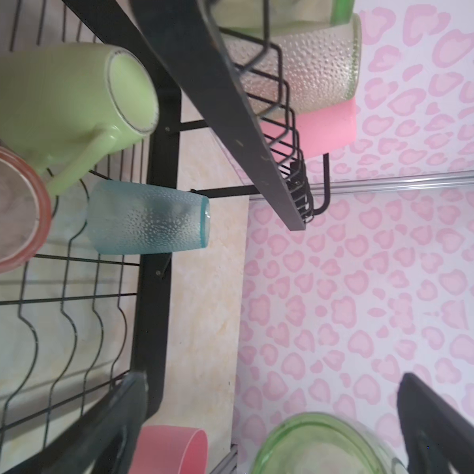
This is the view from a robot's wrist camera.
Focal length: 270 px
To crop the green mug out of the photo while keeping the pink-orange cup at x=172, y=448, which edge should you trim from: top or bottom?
top
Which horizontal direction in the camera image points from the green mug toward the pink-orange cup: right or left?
right
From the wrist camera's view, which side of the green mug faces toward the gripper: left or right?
right
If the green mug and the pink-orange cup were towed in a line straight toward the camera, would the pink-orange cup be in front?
no
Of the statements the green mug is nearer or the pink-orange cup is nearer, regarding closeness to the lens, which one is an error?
the pink-orange cup is nearer
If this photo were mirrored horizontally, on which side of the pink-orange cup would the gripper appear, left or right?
left
